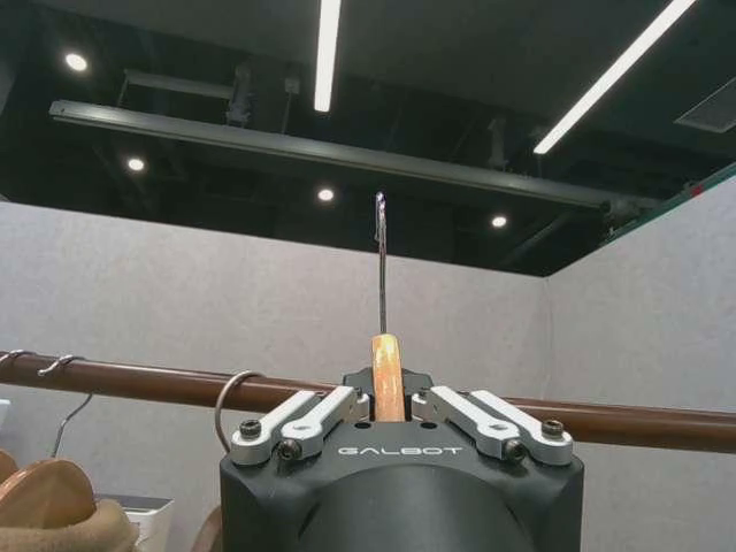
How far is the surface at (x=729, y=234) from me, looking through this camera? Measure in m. Approximately 1.34 m.
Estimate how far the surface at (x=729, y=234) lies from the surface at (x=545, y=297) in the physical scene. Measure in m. Around 0.97 m.
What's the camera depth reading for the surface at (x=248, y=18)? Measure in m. Somewhere near 3.01 m.
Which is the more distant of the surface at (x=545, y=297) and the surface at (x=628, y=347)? It would be the surface at (x=545, y=297).
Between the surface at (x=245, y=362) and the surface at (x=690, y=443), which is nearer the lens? The closer one is the surface at (x=690, y=443).
